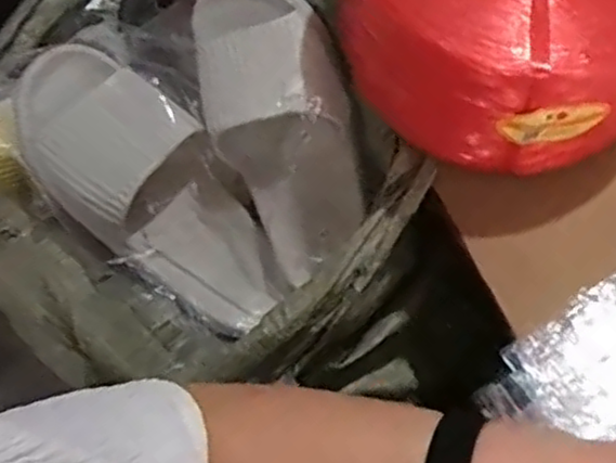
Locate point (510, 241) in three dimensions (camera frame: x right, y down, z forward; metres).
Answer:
(0.144, 0.007, 0.529)

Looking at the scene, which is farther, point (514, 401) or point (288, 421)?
point (514, 401)

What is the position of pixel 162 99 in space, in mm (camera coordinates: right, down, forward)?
(-108, -100, 576)

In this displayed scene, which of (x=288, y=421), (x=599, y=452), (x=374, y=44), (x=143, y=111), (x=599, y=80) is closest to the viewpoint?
(x=599, y=452)

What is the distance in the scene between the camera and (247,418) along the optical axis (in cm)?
40.6

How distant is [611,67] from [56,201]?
412 mm

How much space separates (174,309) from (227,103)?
0.537 ft

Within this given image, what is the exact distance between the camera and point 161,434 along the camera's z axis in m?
0.37

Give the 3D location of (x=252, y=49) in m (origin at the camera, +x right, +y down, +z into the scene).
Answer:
(-0.043, -0.142, 0.591)

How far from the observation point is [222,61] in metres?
0.60

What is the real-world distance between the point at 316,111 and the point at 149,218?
155 millimetres

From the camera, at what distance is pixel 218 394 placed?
411mm

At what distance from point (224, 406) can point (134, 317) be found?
0.698ft

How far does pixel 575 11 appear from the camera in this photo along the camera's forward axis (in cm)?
45.5

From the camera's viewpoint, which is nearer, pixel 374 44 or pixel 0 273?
pixel 374 44

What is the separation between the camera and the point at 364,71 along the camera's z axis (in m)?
0.53

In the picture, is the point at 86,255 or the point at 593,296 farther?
the point at 86,255

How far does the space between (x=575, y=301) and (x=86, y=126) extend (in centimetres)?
37.7

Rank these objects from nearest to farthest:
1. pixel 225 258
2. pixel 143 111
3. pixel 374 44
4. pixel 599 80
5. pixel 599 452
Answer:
pixel 599 452 < pixel 599 80 < pixel 374 44 < pixel 143 111 < pixel 225 258

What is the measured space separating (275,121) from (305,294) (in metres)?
0.14

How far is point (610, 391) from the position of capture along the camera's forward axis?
1.501ft

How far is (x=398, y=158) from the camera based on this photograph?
54.5 cm

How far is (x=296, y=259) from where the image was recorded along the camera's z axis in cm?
62.3
